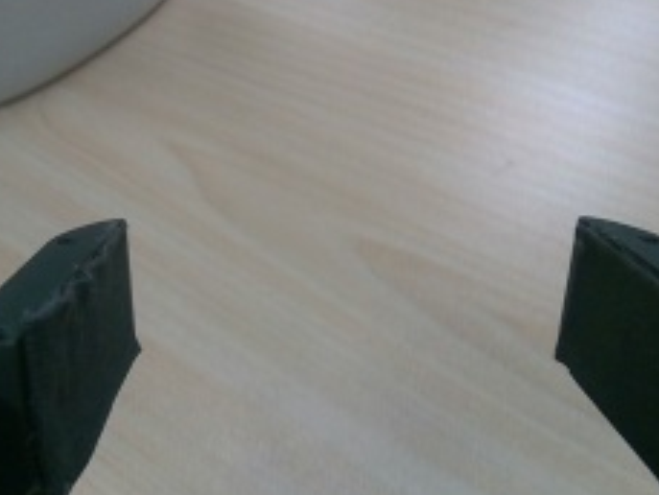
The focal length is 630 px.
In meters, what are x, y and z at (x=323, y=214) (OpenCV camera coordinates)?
(-0.002, -0.012, 0.216)

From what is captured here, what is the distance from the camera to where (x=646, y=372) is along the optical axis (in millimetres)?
84

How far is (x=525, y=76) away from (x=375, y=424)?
172 mm

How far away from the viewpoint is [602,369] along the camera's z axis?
92 mm

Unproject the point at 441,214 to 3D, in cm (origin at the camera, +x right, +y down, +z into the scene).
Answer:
(3.8, -1.2, 21.8)

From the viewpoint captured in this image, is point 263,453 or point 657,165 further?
point 657,165

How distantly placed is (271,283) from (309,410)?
0.142 feet

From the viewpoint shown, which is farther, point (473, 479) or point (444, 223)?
point (444, 223)

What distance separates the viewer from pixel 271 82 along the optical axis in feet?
0.864

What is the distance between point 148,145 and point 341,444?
0.135 m

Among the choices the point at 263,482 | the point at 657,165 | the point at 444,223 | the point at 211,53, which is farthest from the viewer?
the point at 211,53

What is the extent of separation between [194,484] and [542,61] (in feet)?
0.736

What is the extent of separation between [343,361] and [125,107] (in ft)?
0.470

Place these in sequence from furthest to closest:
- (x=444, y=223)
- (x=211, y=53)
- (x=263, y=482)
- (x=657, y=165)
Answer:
(x=211, y=53)
(x=657, y=165)
(x=444, y=223)
(x=263, y=482)

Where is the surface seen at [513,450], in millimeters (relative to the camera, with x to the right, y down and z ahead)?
(47, 52, 167)

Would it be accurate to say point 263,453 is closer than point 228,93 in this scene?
Yes

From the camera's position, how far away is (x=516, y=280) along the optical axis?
0.201m

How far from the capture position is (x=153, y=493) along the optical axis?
0.156 meters

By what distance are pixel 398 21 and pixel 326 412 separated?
199mm

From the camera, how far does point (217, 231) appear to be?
0.687ft

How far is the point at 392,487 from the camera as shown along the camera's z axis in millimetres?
160

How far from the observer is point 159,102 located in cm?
25.2

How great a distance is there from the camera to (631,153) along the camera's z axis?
0.240 m
